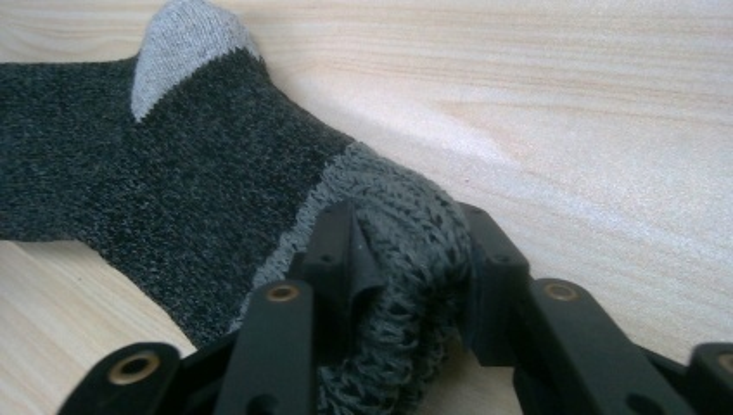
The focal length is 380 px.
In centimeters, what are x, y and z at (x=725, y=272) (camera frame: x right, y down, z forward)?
(9.1, 1.6, 9.4)

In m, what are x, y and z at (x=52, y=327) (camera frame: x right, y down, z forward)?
(-0.158, 0.061, 0.189)

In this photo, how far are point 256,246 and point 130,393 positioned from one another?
0.198 ft

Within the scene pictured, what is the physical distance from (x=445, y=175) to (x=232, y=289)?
7.7cm

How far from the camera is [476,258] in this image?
7.7 centimetres

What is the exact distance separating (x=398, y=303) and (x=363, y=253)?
1.3cm

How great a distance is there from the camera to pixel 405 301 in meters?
0.077

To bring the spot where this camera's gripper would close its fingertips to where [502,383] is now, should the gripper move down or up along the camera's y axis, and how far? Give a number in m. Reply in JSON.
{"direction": "down", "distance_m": 0.044}

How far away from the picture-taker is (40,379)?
0.598ft

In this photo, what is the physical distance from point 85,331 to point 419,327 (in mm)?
179

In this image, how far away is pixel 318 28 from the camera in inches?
6.62

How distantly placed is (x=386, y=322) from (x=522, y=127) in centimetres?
8.2

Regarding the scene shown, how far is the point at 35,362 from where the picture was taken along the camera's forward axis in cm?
18.7

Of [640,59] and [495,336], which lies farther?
[640,59]

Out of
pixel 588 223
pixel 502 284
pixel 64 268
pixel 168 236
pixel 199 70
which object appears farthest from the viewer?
pixel 64 268

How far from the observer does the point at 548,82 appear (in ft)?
0.403

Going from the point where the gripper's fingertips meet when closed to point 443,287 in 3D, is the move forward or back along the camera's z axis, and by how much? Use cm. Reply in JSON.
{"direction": "back", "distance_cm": 3.3}

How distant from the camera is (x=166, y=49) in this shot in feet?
0.534

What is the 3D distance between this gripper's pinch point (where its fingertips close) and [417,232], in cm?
2.9

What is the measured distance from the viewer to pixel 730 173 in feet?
0.323

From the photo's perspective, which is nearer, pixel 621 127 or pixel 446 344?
pixel 446 344

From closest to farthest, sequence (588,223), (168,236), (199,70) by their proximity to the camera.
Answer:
(588,223) → (168,236) → (199,70)

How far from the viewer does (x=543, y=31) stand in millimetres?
127

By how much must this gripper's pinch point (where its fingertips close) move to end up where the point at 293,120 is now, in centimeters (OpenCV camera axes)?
(-3.3, -3.6, 1.3)

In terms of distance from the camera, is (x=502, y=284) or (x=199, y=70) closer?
(x=502, y=284)

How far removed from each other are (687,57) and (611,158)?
0.036 meters

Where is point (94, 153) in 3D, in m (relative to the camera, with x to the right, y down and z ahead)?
(-0.123, -0.025, 0.169)
